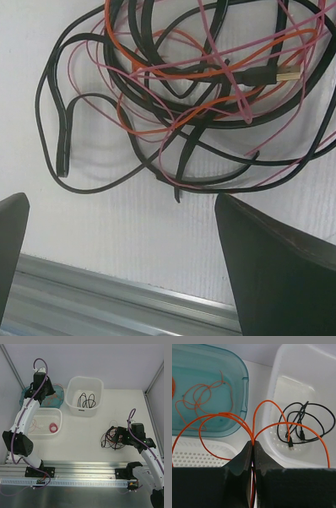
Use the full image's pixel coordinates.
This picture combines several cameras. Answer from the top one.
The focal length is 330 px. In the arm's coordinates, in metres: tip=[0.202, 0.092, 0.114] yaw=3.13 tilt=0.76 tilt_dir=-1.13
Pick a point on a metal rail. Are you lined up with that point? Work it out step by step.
Metal rail: at (104, 306)
Going straight down, the gripper lands at: (175, 161)
Gap right in the image ≈ -0.064 m
Gap up in the image ≈ -0.144 m
Image right, in the arm's axes = (cos(yaw), sin(yaw)) = (cos(3.13), sin(3.13)) = (-1.000, 0.012)
Image up, in the arm's axes = (-sin(yaw), cos(yaw)) = (-0.012, -1.000)
Move = gap right × image right + gap up × image up = -0.064 × (-1.000, 0.012) + (-0.144) × (-0.012, -1.000) = (0.066, 0.143) m
Target = tip + move = (0.202, 0.092) + (0.066, 0.143) = (0.268, 0.235) m
Distance to move = √(0.066² + 0.143²) = 0.157 m
Lined up (within 0.02 m)? 0.157 ≥ 0.02, so no
